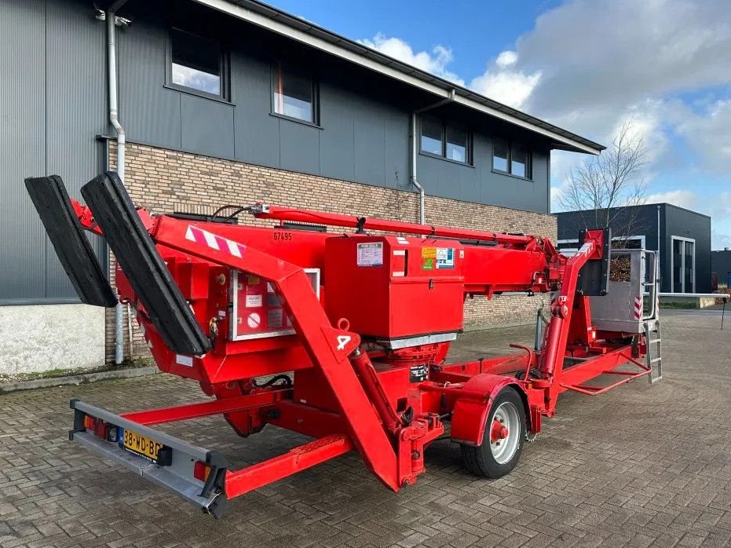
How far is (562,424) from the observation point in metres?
6.42

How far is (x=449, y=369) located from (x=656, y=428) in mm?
2454

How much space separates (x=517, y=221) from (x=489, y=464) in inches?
511

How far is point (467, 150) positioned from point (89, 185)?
13407 mm

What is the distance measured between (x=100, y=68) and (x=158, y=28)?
123 cm

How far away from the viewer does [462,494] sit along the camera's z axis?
438 cm

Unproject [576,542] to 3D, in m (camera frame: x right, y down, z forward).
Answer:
(1.34, 1.70, 3.61)

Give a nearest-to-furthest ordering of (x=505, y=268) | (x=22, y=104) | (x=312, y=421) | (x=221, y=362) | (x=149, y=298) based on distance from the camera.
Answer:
1. (x=149, y=298)
2. (x=221, y=362)
3. (x=312, y=421)
4. (x=505, y=268)
5. (x=22, y=104)

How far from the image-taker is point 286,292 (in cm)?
338

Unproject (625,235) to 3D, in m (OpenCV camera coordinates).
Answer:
(11.37, -1.70, 25.03)

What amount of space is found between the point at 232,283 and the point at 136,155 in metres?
6.24

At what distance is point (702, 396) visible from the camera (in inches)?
306

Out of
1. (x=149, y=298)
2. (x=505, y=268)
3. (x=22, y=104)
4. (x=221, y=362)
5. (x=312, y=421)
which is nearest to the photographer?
(x=149, y=298)

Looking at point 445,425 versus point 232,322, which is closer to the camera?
point 232,322

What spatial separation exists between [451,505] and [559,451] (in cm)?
175

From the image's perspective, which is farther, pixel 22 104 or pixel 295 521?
pixel 22 104

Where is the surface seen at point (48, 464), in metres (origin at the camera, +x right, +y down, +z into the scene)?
(-2.77, 1.66, 4.96)

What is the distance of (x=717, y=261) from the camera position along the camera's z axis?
1998 inches

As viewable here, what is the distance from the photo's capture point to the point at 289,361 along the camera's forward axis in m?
3.96

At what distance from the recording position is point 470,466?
4.62 metres

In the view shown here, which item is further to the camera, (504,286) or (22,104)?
(22,104)

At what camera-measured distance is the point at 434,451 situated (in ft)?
17.6

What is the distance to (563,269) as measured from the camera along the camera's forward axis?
6438mm
